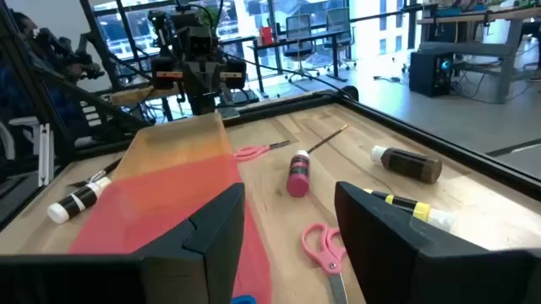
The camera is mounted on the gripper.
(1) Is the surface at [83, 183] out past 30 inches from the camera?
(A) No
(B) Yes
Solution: (A)
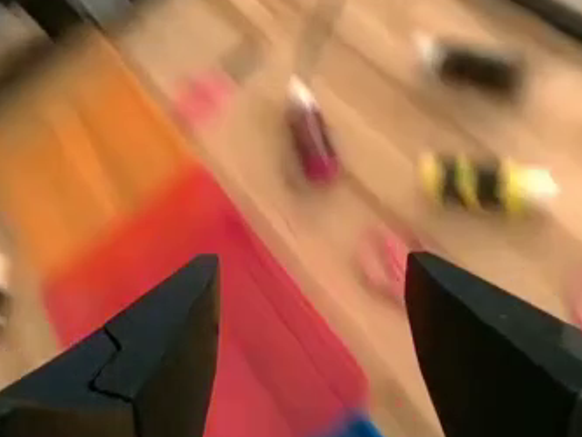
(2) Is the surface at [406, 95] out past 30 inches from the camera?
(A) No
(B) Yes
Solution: (A)
